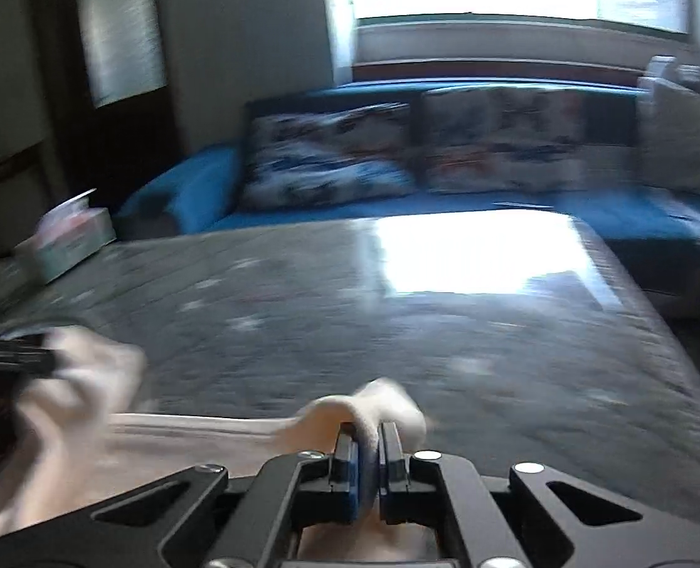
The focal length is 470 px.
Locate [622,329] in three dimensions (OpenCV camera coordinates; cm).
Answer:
(21.1, 3.2, 31.6)

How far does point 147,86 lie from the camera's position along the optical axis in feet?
7.491

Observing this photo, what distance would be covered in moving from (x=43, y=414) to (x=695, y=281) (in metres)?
1.605

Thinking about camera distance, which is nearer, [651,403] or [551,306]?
[651,403]

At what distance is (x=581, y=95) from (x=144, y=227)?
1.662 metres

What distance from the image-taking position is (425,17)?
2.296m

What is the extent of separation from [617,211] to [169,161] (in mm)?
2062

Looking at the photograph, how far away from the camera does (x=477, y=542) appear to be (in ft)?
0.191

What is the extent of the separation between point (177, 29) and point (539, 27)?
72.95 inches

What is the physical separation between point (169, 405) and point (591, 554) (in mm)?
307

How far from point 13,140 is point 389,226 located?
2693mm

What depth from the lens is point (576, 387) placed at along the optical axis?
271 mm

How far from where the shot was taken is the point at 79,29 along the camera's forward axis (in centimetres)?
204.6

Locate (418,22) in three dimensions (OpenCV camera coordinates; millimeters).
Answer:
(359, -1434, 2240)

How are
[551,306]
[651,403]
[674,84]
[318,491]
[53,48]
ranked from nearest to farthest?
1. [318,491]
2. [651,403]
3. [551,306]
4. [674,84]
5. [53,48]

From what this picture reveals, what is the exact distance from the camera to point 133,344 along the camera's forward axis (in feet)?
1.256

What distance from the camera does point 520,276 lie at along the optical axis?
0.402 m

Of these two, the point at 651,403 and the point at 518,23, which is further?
the point at 518,23

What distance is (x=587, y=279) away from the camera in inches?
15.16

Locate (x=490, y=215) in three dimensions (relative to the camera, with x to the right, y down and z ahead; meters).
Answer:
(0.166, -0.083, 0.534)

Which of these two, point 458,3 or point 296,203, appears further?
point 458,3

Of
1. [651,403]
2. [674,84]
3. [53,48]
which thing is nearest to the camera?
[651,403]

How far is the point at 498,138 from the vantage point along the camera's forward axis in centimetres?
164.0
